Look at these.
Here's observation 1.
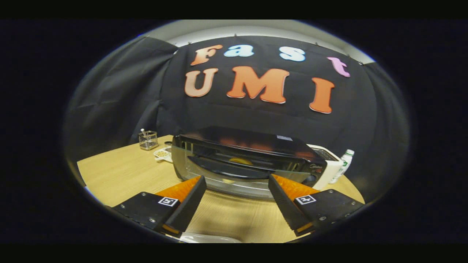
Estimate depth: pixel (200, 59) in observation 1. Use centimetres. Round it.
78cm
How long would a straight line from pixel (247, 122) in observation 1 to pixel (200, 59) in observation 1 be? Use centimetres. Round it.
75cm
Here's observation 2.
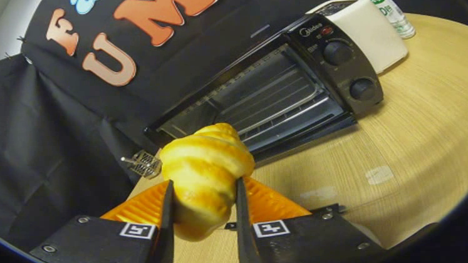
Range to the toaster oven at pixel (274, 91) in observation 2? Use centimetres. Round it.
39cm
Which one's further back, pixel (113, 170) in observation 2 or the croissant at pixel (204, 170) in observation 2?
pixel (113, 170) in observation 2
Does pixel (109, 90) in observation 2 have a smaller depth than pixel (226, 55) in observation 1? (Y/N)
N
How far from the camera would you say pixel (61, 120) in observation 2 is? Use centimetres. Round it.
92cm
